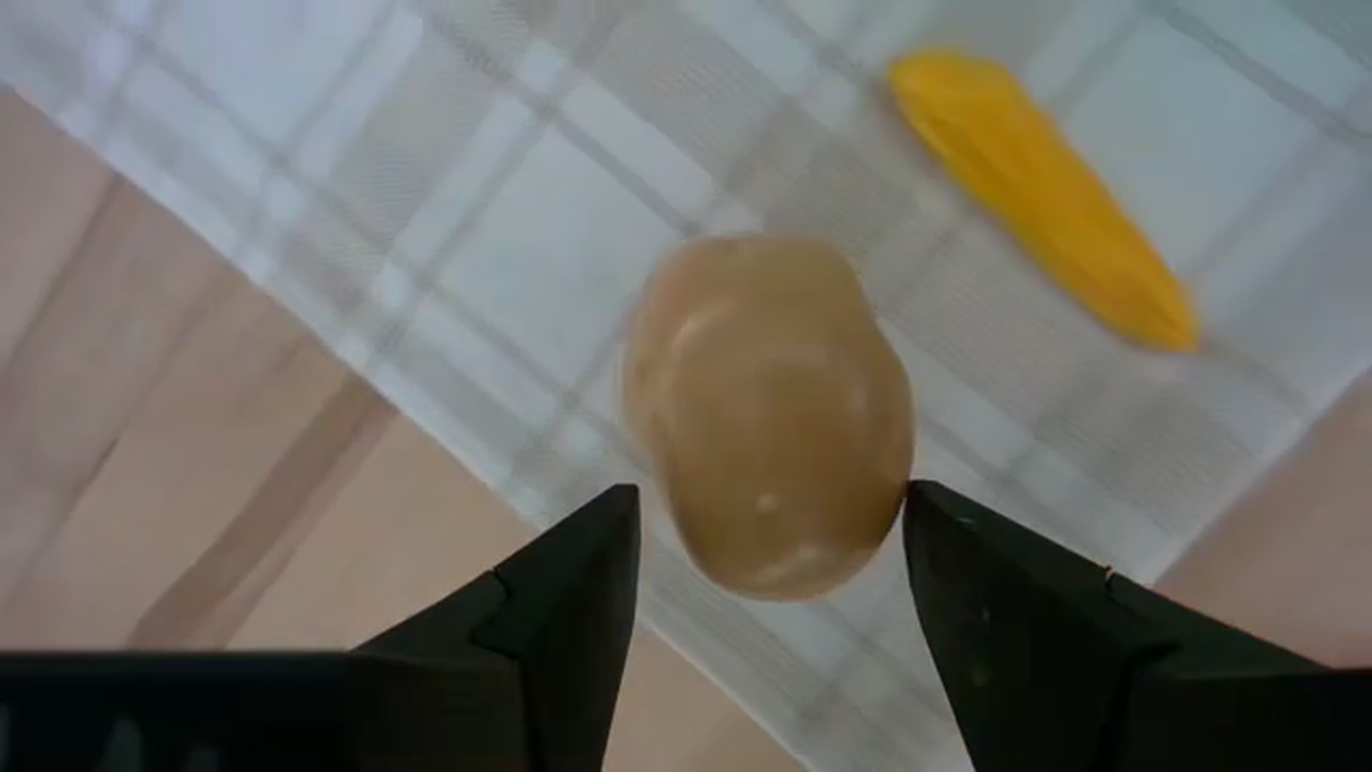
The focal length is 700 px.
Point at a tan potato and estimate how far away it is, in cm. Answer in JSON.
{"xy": [768, 414], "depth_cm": 9.6}
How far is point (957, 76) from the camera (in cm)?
11.1
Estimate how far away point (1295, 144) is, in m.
0.12
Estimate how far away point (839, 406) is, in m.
0.10
